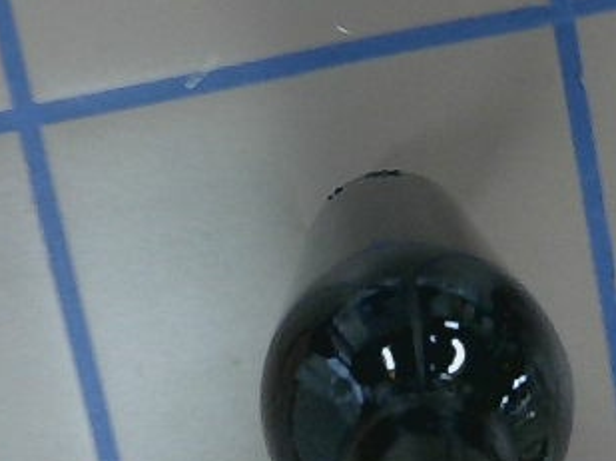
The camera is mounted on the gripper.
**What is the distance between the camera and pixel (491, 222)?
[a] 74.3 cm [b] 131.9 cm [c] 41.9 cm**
c

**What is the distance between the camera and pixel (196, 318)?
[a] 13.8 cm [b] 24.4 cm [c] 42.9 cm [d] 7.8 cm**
c

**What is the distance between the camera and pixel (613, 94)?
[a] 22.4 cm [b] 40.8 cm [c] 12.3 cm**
b

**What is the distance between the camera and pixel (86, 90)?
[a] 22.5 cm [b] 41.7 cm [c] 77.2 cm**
b

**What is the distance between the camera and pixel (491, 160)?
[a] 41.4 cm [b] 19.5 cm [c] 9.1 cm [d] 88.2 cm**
a

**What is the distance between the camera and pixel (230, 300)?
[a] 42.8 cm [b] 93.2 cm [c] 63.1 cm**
a

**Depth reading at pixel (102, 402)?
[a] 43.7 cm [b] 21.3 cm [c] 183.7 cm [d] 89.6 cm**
a

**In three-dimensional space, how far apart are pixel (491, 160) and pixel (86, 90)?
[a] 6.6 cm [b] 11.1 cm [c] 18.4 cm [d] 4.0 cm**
c

